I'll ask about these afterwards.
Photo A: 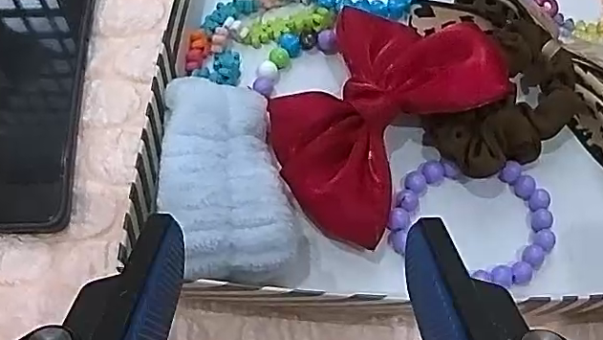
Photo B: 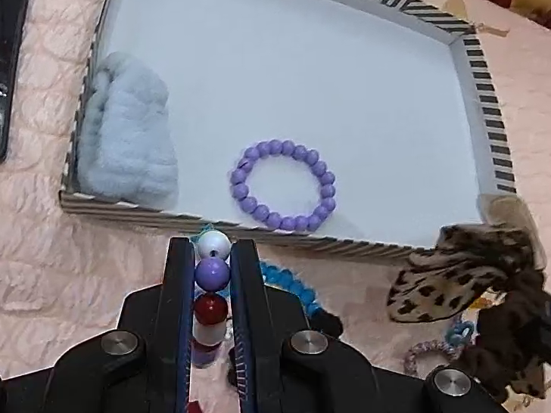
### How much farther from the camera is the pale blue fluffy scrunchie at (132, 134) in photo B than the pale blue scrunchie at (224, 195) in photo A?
3.3 centimetres

